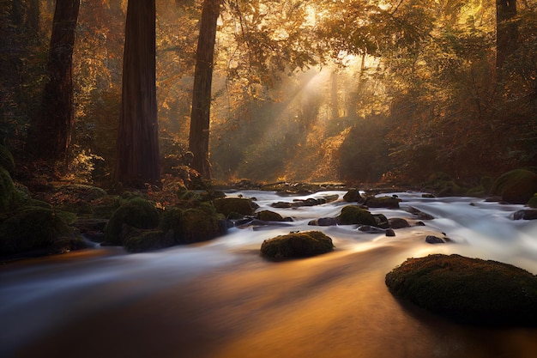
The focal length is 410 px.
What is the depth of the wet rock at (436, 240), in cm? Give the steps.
Endpoints: (424, 241), (445, 241)
Real size ≈ 35.2 cm
Apparent size = 445 - 424 = 21 px
Depth = focal length * real size / apparent size = 410 * 35.2 / 21 = 687.2 cm
